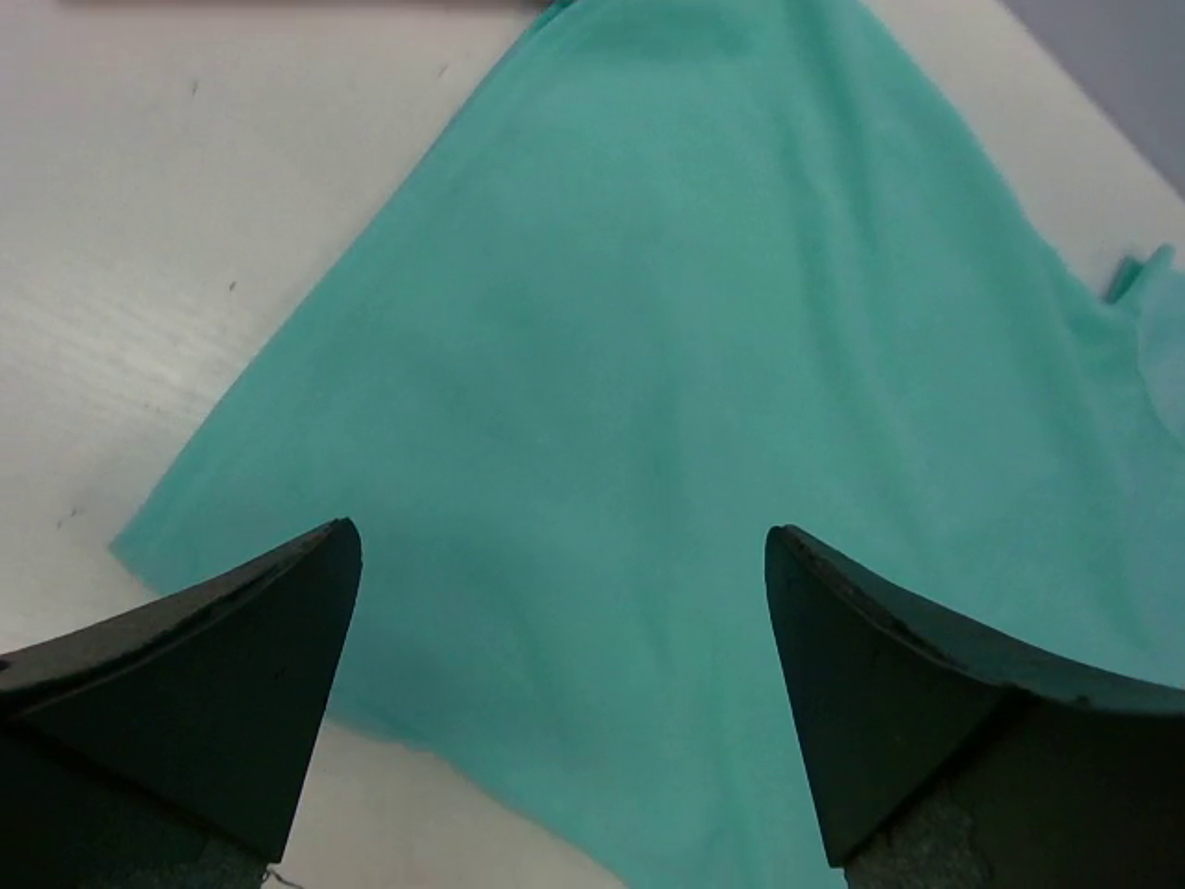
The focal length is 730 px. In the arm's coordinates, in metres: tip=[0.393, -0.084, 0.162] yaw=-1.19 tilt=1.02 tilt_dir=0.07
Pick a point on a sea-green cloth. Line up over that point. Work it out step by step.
Sea-green cloth: pixel (706, 287)
Where the gripper would land: (415, 517)
Offset right in the picture ≈ 0.126 m
Offset up in the picture ≈ 0.103 m
Picture right, in the arm's axes = (cos(yaw), sin(yaw)) = (cos(-1.19), sin(-1.19)) = (0.372, -0.928)
Picture up, in the arm's axes = (-sin(yaw), cos(yaw)) = (0.928, 0.372)
Move = offset right × picture right + offset up × picture up = 0.126 × (0.372, -0.928) + 0.103 × (0.928, 0.372) = (0.142, -0.079) m
New position = tip + move = (0.393, -0.084) + (0.142, -0.079) = (0.535, -0.163) m
Length of the move = √(0.142² + (-0.079)²) = 0.162 m
Lined up before moving (within 0.02 m)? 0.162 ≥ 0.02, so no
